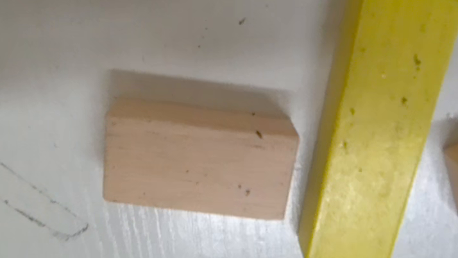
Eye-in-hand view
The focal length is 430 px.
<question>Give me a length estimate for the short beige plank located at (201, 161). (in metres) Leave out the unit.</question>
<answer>0.058</answer>
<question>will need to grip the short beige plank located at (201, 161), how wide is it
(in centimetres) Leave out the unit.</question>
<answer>3.2</answer>
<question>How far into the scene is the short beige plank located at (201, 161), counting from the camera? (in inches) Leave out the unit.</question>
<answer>5.2</answer>
